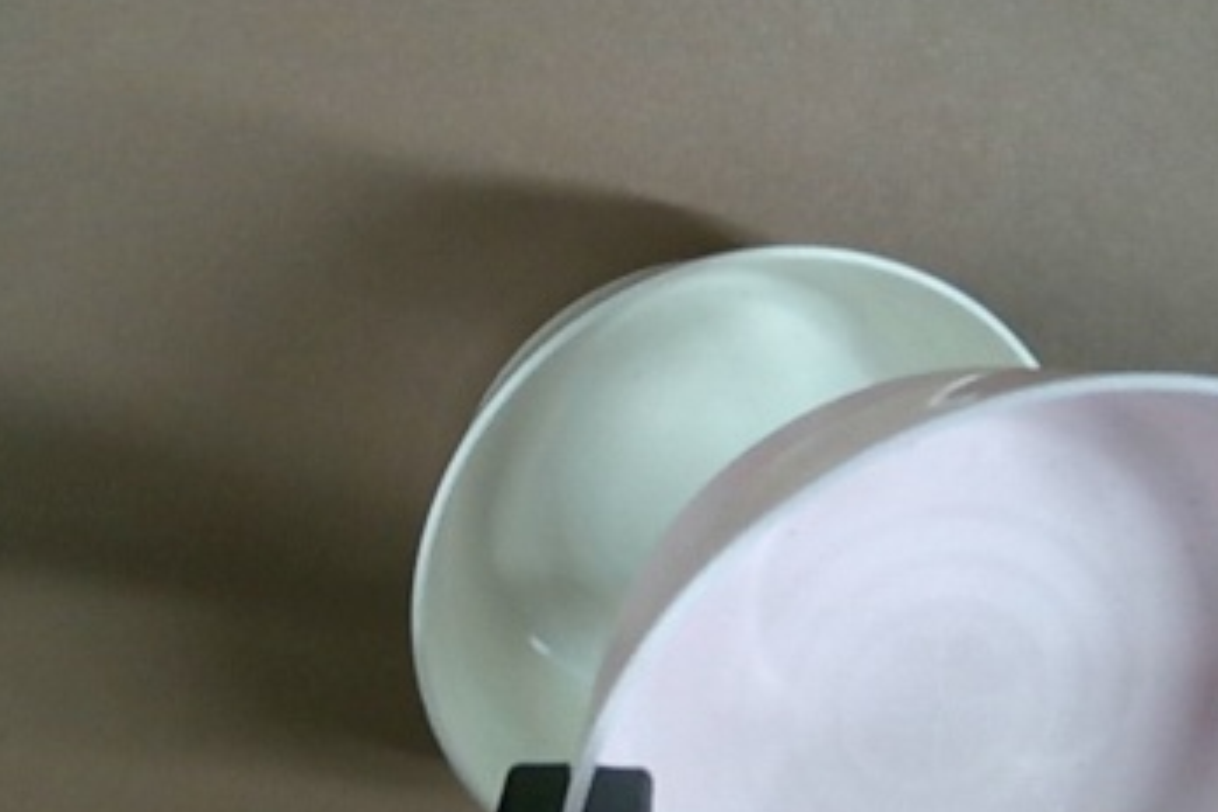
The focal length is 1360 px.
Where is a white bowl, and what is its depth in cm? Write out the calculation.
Location: (621, 453)
Edges: (414, 672), (883, 261)
Size in pixels = √((883 − 414)² + (672 − 261)²) = 624 px
True size ≈ 10.5 cm
Distance from the camera = focal length × true size / size in pixels = 1360 × 10.5 / 624 = 22.9 cm
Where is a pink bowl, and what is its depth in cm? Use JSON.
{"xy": [1107, 761], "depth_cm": 18.9}
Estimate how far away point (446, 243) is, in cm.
23.8
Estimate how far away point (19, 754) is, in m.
0.246
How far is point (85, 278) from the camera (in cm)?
22.6
